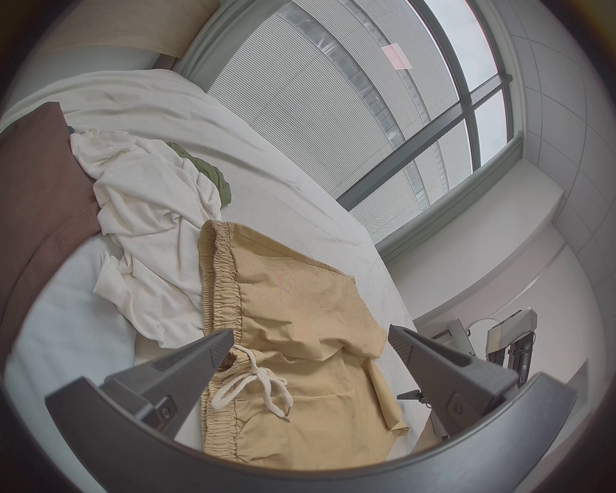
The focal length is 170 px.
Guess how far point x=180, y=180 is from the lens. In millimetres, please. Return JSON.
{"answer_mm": 180}
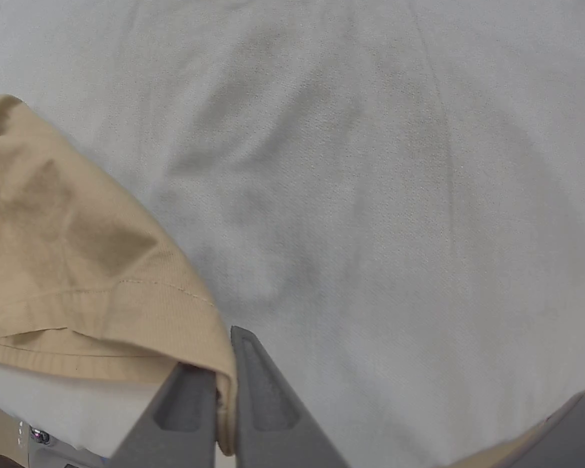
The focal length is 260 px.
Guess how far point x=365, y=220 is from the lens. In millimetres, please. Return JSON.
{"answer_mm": 156}
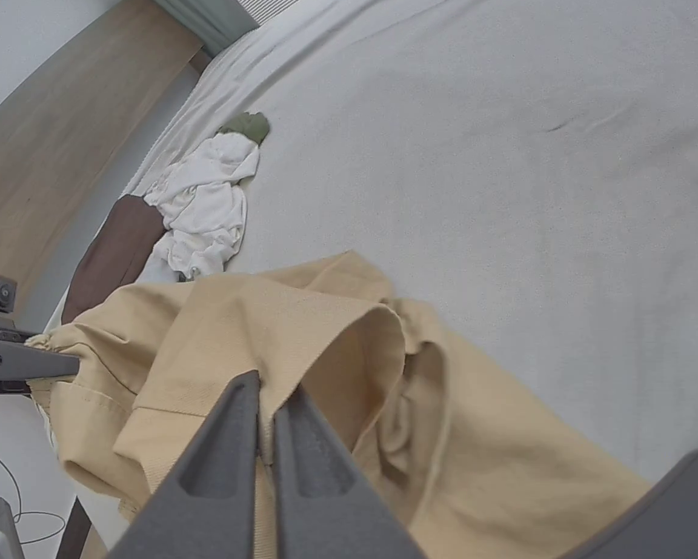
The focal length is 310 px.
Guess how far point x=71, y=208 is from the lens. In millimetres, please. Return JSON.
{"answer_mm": 651}
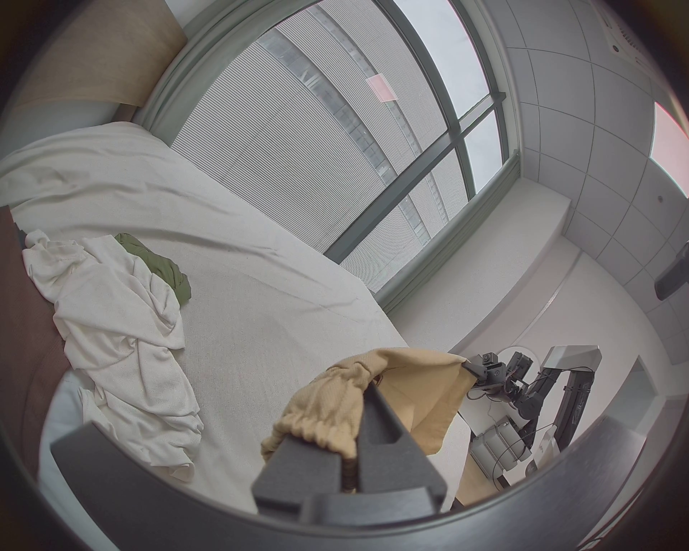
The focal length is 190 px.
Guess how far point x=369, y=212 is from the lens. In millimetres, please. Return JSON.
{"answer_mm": 1447}
